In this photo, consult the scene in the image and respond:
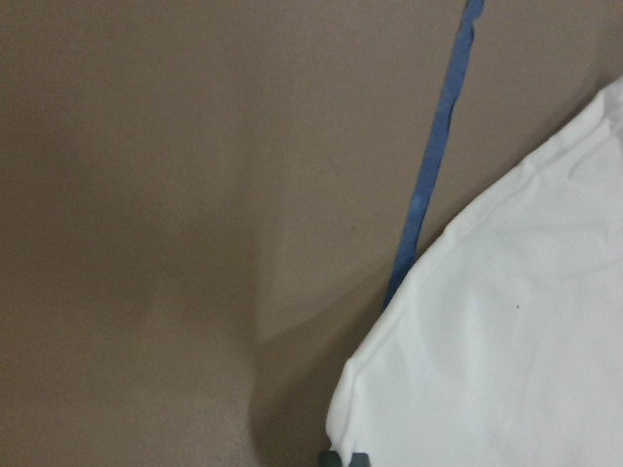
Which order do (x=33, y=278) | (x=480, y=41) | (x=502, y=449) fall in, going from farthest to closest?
(x=502, y=449)
(x=480, y=41)
(x=33, y=278)

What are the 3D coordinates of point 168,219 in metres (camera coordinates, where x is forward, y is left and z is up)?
(0.160, 0.051, 0.006)

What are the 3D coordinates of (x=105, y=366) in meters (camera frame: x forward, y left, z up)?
(0.158, 0.072, -0.045)

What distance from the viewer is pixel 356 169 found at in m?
0.186

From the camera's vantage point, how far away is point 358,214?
18.9 cm

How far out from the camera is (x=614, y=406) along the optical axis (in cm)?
25.9

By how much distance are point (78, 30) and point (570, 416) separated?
0.951 ft

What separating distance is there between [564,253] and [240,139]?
173 mm

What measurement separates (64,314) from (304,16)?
0.450ft

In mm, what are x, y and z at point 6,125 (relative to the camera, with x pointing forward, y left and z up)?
(140, 95, 34)

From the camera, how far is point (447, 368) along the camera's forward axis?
8.26 inches

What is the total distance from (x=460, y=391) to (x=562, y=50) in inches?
6.80

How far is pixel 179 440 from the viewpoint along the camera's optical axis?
0.170 m

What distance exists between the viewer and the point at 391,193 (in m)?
0.193

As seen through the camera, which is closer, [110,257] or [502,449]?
[110,257]

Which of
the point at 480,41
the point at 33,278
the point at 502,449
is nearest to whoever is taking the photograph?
the point at 33,278

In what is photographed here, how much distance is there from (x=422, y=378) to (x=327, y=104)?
0.127 m

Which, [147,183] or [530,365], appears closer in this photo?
[147,183]

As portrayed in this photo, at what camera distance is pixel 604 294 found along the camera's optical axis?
0.809ft

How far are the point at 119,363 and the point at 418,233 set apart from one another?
0.428 ft

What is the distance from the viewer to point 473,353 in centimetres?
21.4

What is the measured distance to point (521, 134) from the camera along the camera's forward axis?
0.710ft

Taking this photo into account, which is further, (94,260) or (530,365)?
(530,365)
